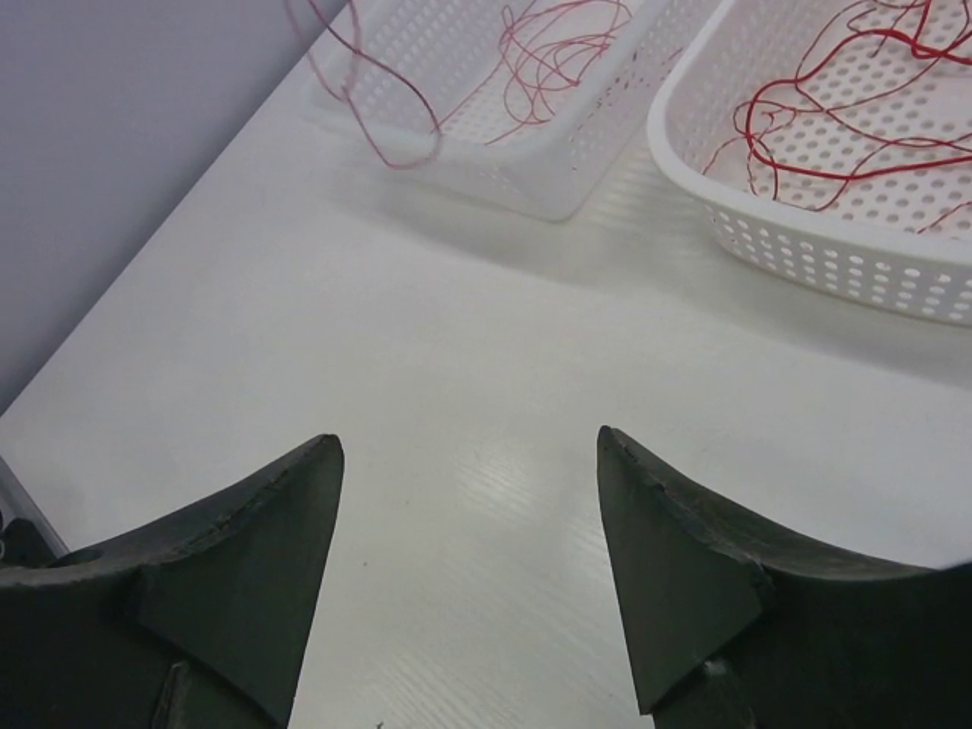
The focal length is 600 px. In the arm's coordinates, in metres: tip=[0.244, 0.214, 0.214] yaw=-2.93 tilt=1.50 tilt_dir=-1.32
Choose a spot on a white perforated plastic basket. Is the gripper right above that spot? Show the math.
White perforated plastic basket: at (858, 251)
Going straight down, the gripper lands at: (636, 615)
Error right in the image ≈ 0.132 m
Error up in the image ≈ 0.121 m
Image right, in the arm's axes = (cos(yaw), sin(yaw)) = (cos(-2.93), sin(-2.93)) = (-0.978, -0.210)
Image up, in the arm's axes = (-sin(yaw), cos(yaw)) = (0.210, -0.978)
Move = error right × image right + error up × image up = 0.132 × (-0.978, -0.210) + 0.121 × (0.210, -0.978) = (-0.104, -0.146) m
Target = tip + move = (0.244, 0.214) + (-0.104, -0.146) = (0.140, 0.068) m
Distance to move = √((-0.104)² + (-0.146)²) = 0.179 m
Lined up (within 0.02 m)? 0.179 ≥ 0.02, so no
